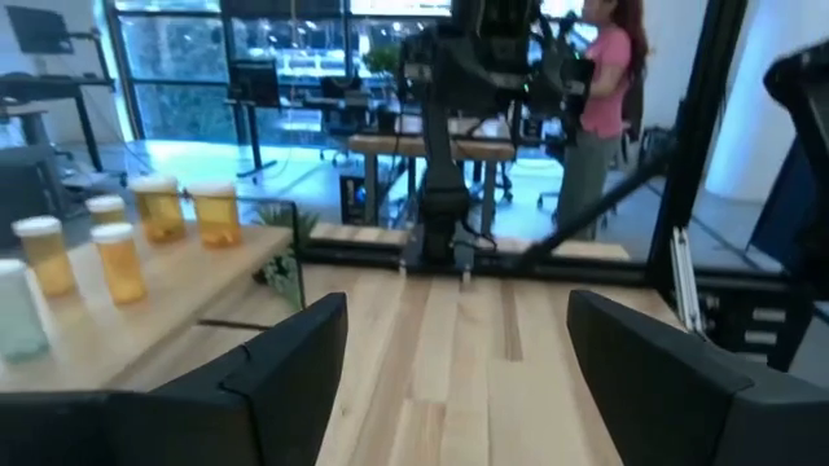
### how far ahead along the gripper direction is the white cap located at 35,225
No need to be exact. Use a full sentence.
Along the tool axis, the white cap located at 35,225 sits beyond the tool tip by 0.21 m.

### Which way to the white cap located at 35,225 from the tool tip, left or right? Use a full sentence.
For alignment with the white cap located at 35,225, the direction of travel is left.

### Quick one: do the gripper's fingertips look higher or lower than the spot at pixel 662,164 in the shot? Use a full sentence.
The gripper's fingertips are lower in the shot.

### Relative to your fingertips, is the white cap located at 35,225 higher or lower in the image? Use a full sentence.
The white cap located at 35,225 is higher in the image.

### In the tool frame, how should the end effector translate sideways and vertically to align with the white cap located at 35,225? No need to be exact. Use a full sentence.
To line the gripper up with the white cap located at 35,225 in its own frame, it should move 0.31 m left and 0.05 m down.

